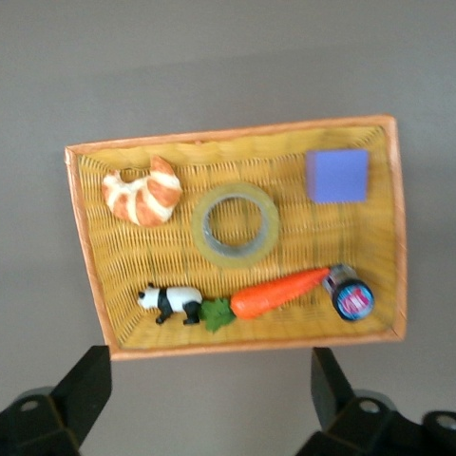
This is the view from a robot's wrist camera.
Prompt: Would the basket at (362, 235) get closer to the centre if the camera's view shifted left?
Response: No.

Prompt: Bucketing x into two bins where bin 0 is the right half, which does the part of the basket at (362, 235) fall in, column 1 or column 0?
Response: Column 0.

